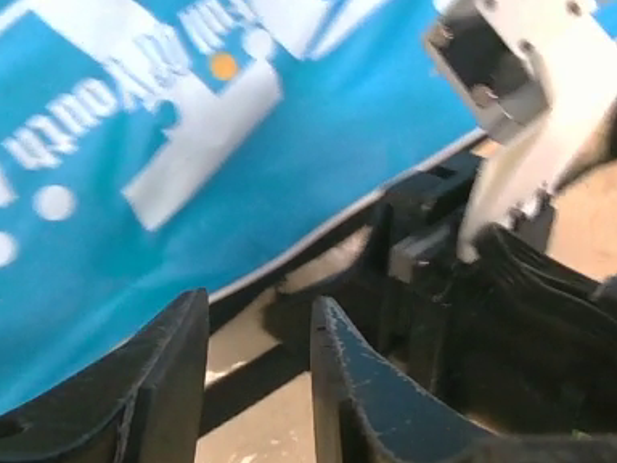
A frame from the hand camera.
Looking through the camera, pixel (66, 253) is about 235 mm away.
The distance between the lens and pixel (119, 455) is 67 mm.
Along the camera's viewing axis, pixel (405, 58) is 308 mm out.
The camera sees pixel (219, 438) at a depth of 281 mm.
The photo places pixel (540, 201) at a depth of 204 mm.
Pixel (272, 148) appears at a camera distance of 277 mm.
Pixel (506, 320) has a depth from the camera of 188 mm.
